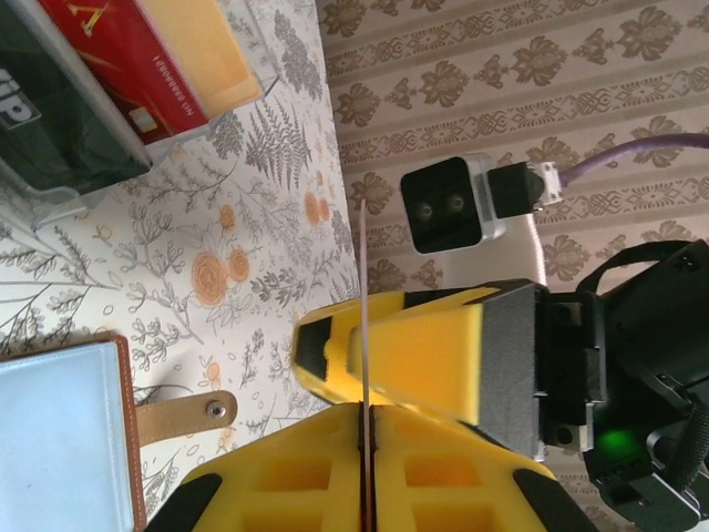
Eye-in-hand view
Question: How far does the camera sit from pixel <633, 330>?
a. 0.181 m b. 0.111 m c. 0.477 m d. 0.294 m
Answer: a

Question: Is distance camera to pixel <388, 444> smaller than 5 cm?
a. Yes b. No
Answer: b

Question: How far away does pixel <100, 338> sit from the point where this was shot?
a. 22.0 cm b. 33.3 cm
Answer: a

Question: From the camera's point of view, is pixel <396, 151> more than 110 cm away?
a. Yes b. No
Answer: b

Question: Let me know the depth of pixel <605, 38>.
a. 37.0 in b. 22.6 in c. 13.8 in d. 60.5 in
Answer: b

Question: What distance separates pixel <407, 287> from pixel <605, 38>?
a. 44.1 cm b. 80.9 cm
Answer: a

